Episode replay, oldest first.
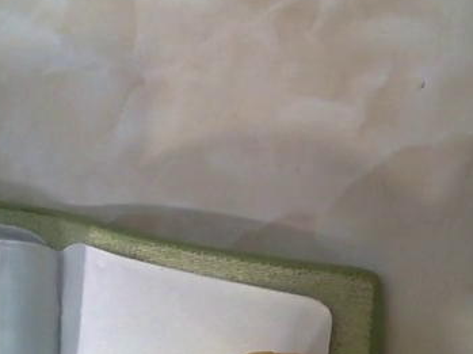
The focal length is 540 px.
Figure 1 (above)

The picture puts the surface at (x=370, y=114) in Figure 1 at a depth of four inches.
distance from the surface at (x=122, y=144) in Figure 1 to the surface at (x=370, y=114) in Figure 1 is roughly two inches
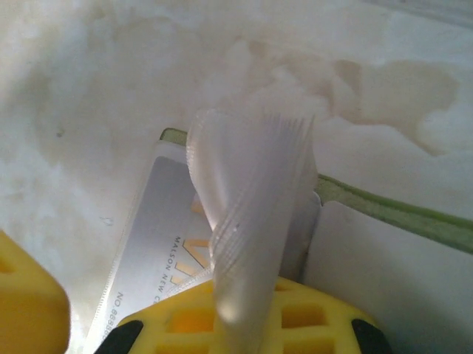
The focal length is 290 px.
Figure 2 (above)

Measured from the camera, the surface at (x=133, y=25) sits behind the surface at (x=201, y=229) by one inch.
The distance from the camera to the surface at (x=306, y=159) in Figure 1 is four inches.
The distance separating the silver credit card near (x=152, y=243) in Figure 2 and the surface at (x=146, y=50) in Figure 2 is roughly four inches.
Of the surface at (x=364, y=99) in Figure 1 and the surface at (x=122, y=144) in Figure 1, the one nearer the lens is the surface at (x=364, y=99) in Figure 1.
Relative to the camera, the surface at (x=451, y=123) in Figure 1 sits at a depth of three inches.
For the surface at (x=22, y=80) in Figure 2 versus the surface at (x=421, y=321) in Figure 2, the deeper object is the surface at (x=22, y=80) in Figure 2.
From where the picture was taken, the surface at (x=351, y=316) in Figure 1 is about four inches away.
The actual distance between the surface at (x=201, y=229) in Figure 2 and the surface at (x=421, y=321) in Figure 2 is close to three inches.
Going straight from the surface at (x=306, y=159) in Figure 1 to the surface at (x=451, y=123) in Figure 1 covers one inch.
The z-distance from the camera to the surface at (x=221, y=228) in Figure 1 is four inches.
